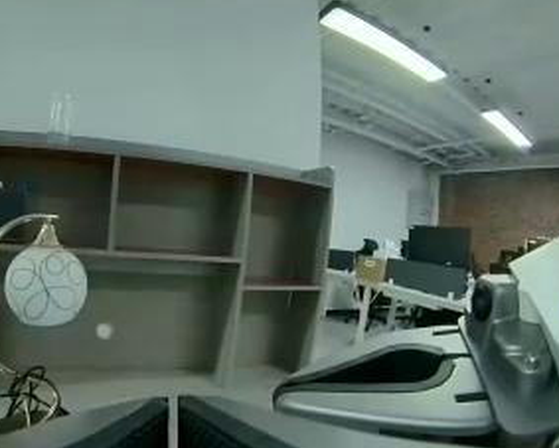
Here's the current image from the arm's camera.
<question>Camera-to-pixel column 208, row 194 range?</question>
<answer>780 millimetres</answer>
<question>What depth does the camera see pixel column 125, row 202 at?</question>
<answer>656 millimetres</answer>
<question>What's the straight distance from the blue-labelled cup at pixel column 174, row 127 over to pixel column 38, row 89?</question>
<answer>blue-labelled cup not found</answer>
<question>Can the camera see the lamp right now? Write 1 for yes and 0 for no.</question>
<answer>1</answer>
